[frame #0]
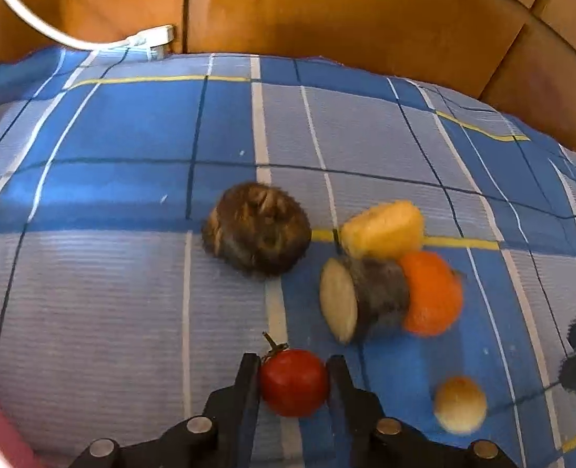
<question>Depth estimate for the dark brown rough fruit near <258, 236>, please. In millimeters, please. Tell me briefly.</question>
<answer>The camera is 136 millimeters from the dark brown rough fruit near <258, 236>.</answer>
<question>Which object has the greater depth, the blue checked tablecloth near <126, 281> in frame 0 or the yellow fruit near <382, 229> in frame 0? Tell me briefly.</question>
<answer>The yellow fruit is farther.</answer>
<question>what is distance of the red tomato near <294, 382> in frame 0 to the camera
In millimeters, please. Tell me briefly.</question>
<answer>100 millimeters or so.</answer>
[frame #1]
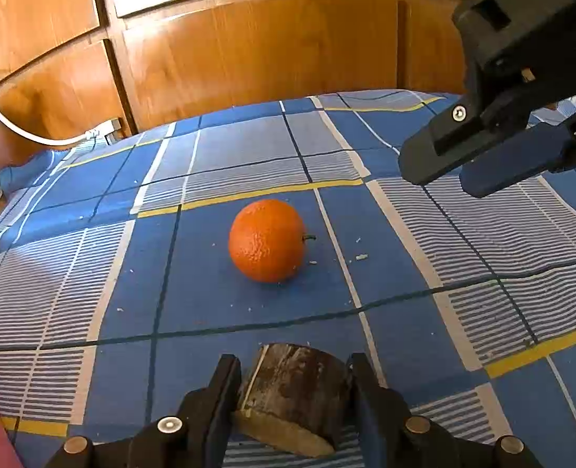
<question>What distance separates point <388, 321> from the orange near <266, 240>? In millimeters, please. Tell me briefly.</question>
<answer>About 64 millimeters apart.</answer>
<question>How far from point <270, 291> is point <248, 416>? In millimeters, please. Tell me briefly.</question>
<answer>~77 millimeters</answer>
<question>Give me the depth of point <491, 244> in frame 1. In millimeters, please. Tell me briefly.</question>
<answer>About 165 millimeters from the camera.</answer>
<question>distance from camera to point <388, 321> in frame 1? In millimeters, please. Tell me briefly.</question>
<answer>It's about 133 millimeters away.</answer>
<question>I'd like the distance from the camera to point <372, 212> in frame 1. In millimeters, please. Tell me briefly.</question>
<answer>Close to 195 millimeters.</answer>
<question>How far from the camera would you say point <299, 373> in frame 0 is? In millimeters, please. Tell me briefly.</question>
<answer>Maybe 101 millimeters.</answer>
